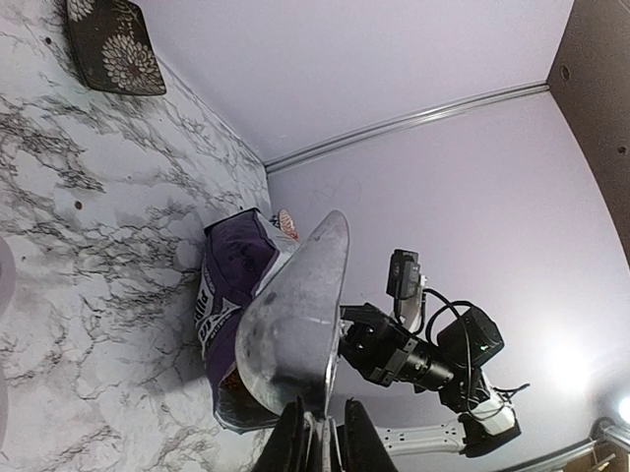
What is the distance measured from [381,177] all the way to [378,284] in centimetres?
30.3

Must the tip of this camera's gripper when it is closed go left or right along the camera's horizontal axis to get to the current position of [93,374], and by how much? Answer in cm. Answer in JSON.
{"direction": "left", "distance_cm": 22.0}

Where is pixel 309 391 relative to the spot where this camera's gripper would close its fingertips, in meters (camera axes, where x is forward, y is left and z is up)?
(0.003, 0.005, 0.007)

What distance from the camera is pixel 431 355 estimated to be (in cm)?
37.2

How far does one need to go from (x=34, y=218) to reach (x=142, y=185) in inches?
7.30

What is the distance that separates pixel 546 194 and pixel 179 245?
908mm

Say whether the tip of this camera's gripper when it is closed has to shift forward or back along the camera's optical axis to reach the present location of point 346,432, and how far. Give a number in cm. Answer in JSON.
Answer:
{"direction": "back", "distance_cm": 1.9}

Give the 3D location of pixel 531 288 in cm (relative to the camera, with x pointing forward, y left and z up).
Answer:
(73.8, -54.2, -11.9)

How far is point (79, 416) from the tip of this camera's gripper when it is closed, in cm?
27.1

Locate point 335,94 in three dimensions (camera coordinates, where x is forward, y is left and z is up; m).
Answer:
(0.786, -0.035, 0.375)

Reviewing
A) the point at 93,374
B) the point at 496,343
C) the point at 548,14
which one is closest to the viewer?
the point at 93,374

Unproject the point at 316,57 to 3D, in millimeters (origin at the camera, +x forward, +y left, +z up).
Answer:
(653, 11, 406)

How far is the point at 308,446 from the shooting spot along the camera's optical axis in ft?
0.223

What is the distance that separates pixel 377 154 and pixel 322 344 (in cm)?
90.5

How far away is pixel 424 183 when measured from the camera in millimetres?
883

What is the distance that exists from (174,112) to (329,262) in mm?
545

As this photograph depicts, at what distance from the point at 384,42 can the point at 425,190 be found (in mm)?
410

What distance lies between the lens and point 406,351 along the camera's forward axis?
1.078ft

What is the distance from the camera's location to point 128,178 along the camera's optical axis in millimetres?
381

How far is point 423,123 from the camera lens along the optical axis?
0.925 m

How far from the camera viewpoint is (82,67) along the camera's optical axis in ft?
0.963

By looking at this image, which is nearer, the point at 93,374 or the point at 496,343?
the point at 93,374

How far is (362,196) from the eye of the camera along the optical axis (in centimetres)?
92.3

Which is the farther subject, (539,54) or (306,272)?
(539,54)

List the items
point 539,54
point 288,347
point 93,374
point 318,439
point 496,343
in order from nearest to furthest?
1. point 318,439
2. point 288,347
3. point 93,374
4. point 496,343
5. point 539,54

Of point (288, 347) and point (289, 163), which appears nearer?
point (288, 347)

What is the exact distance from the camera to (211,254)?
1.436 feet
